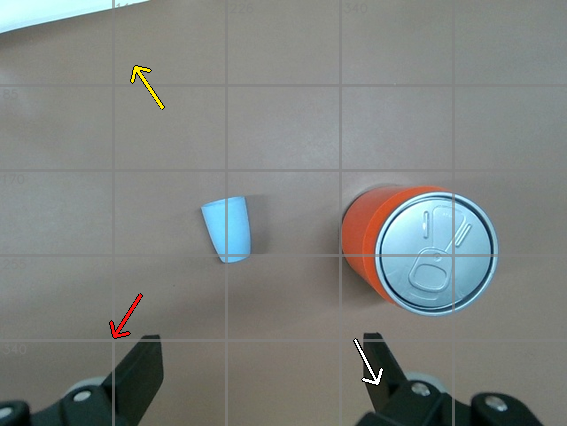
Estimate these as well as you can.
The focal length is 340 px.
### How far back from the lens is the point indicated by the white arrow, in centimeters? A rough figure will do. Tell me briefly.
Roughly 12 cm from the viewpoint.

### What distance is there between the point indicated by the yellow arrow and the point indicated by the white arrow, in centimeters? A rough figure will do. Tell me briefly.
66 cm

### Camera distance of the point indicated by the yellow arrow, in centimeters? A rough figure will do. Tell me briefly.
Looks like 61 cm.

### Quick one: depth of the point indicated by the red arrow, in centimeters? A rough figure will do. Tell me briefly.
65 cm from the camera.

